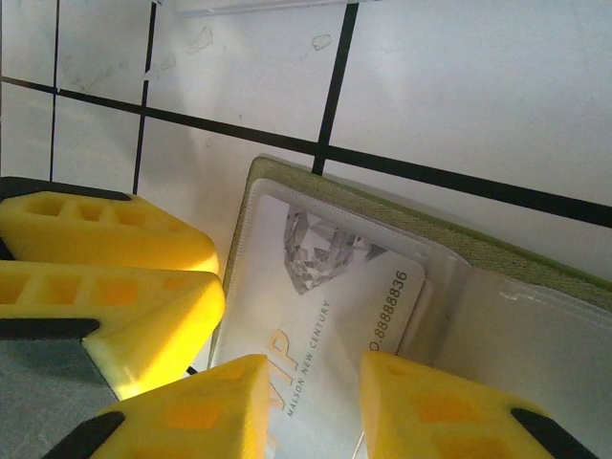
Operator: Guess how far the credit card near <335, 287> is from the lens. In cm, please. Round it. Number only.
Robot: 10
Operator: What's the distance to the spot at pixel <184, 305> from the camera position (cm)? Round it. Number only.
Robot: 10
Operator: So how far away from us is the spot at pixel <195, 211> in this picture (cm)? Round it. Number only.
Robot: 15
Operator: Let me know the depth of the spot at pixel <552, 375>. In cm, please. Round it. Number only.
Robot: 8
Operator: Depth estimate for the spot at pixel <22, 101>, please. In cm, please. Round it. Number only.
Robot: 25
